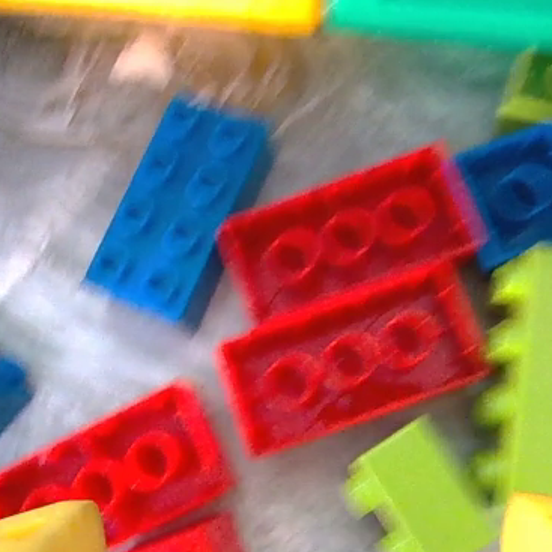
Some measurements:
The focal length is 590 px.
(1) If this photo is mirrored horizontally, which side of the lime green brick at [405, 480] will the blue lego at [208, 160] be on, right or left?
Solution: Right.
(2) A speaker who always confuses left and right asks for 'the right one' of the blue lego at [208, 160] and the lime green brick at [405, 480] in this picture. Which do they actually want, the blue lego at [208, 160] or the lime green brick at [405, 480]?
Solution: The blue lego.
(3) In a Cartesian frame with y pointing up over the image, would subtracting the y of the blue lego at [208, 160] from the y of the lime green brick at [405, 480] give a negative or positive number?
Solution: Negative.
